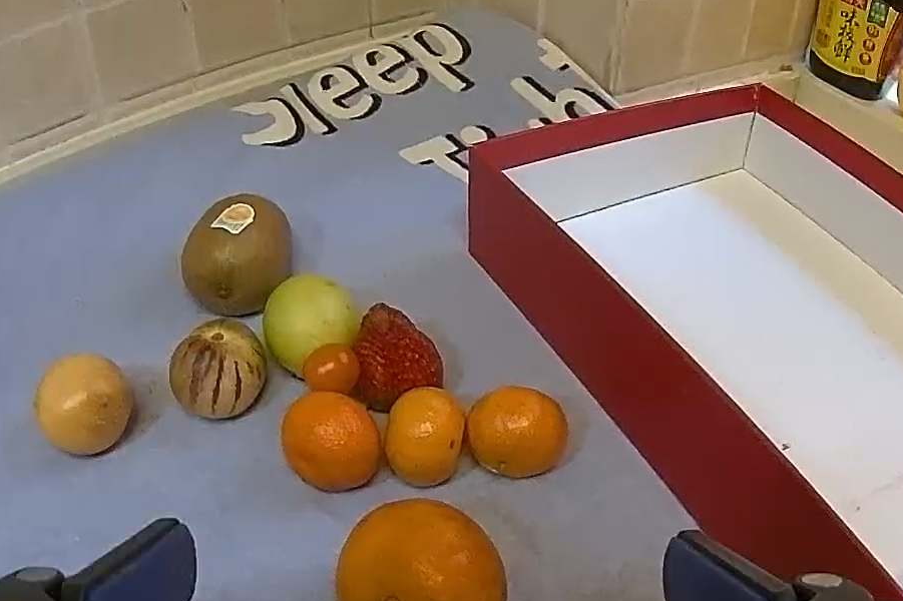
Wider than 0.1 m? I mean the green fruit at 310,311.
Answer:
no
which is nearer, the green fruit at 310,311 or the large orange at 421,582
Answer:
the large orange
